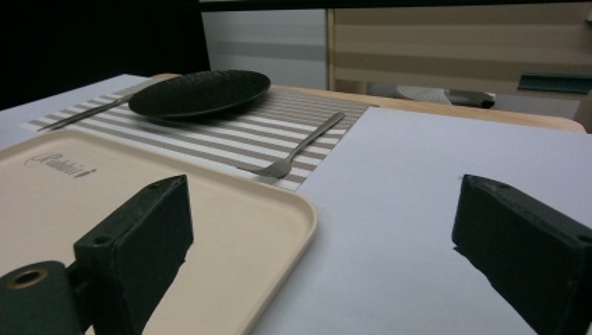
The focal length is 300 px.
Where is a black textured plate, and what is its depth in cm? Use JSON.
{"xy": [198, 94], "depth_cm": 47.7}
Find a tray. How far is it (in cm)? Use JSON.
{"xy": [60, 194], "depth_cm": 27.5}
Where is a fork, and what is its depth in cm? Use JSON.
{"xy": [277, 170], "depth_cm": 28.8}
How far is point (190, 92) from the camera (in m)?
0.480
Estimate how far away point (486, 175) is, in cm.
26.5
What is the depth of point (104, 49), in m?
1.043
